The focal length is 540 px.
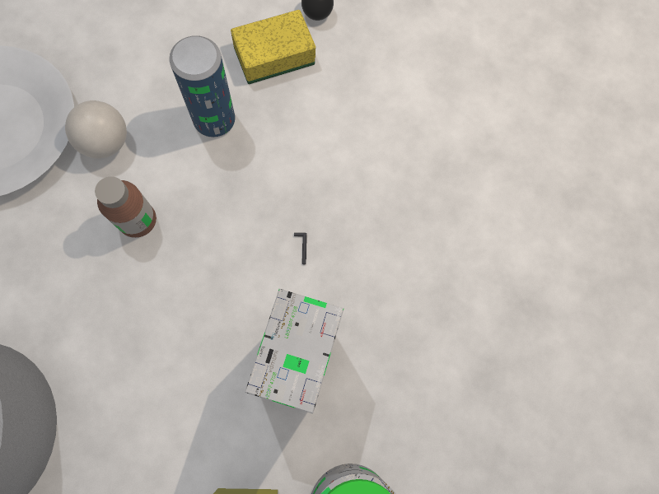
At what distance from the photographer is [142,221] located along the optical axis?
604mm

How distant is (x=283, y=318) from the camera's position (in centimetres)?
45.6

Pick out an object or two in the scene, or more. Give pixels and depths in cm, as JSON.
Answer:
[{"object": "can", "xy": [203, 85], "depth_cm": 56.1}, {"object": "box", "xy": [295, 351], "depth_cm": 44.9}, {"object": "sponge", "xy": [273, 46], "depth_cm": 67.1}, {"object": "ball", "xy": [95, 129], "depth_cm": 60.3}]

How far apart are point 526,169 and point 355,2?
326 mm

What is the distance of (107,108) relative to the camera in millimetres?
617

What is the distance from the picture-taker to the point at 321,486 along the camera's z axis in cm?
52.1

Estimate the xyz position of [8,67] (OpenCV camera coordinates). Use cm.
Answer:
(-40.1, -22.4, 67.3)

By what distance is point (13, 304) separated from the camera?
60.8 cm

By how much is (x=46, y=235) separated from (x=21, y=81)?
20.7 centimetres

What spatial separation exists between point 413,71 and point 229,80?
0.243 metres

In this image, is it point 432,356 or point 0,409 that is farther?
point 432,356

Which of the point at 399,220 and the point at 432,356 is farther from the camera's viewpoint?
the point at 399,220

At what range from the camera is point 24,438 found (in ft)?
1.653

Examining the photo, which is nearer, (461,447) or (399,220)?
(461,447)

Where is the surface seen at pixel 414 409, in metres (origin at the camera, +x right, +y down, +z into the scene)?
(0.095, 0.181, 0.600)

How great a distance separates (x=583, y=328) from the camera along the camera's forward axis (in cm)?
63.5

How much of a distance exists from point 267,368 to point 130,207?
0.247 m

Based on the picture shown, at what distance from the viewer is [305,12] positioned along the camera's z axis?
0.710 meters
